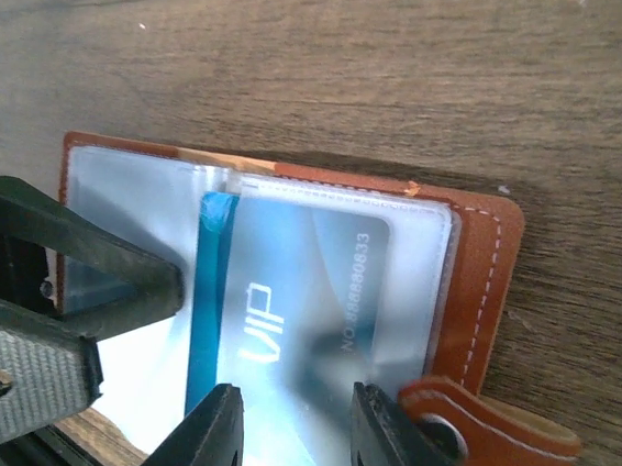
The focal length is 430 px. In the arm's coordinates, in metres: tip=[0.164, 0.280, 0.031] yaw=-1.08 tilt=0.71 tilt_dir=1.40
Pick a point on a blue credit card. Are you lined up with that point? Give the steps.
Blue credit card: at (288, 273)
Spot straight below the gripper: (316, 400)
Gap right in the picture ≈ -0.007 m
Gap up in the picture ≈ 0.030 m
Picture right, in the arm's axes = (cos(yaw), sin(yaw)) = (cos(-1.08), sin(-1.08)) = (0.471, -0.882)
Picture up, in the arm's axes = (-sin(yaw), cos(yaw)) = (0.882, 0.471)
Move = gap right × picture right + gap up × picture up = -0.007 × (0.471, -0.882) + 0.030 × (0.882, 0.471) = (0.023, 0.020) m
Target = tip + move = (0.164, 0.280) + (0.023, 0.020) = (0.187, 0.300) m
Length of the move = √(0.023² + 0.020²) = 0.030 m
Lined up (within 0.02 m)? 0.030 ≥ 0.02, so no
